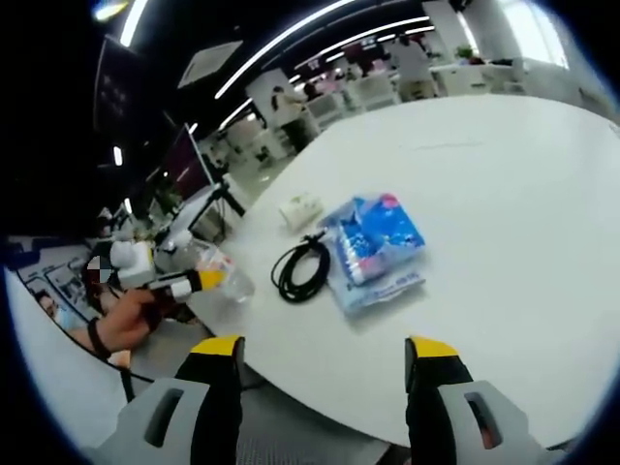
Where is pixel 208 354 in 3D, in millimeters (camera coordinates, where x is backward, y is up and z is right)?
(-80, -57, -55)

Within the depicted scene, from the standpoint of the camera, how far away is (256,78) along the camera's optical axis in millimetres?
3297

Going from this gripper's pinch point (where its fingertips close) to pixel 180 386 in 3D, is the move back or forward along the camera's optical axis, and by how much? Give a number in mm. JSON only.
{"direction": "back", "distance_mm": 77}

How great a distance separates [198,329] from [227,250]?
0.894ft

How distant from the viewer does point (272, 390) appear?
0.215 metres

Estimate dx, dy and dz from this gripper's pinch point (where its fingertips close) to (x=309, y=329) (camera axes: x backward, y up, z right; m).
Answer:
(-0.133, -0.065, -0.024)

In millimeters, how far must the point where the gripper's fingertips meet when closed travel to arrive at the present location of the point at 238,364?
68

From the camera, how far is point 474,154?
321 mm

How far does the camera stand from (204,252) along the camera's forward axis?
29.7cm

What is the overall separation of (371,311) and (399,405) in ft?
0.400

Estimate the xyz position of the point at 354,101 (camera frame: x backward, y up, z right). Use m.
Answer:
(-2.408, 2.019, 0.503)

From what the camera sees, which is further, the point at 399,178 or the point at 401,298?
the point at 399,178

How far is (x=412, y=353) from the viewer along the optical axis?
0.278 feet

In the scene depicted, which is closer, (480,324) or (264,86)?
(480,324)

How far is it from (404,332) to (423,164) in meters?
0.357

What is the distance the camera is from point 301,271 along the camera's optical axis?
0.347 m

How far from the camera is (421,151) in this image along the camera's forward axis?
425 mm

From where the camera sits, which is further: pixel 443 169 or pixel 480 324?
pixel 443 169

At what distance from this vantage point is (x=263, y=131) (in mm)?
3650

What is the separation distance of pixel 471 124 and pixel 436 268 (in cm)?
52.1

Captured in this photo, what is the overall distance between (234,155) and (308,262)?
487.7cm

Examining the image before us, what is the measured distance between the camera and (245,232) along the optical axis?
592mm

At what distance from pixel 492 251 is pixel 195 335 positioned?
1.733 ft

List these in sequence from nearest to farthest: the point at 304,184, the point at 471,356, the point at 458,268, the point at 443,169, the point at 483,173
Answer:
the point at 471,356 < the point at 458,268 < the point at 483,173 < the point at 443,169 < the point at 304,184

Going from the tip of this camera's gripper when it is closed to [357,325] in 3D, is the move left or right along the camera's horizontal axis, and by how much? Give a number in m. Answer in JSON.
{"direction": "right", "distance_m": 0.036}

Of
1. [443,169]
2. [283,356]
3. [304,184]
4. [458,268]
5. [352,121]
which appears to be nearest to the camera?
[458,268]

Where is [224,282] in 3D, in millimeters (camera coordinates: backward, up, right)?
(-312, -69, -159)
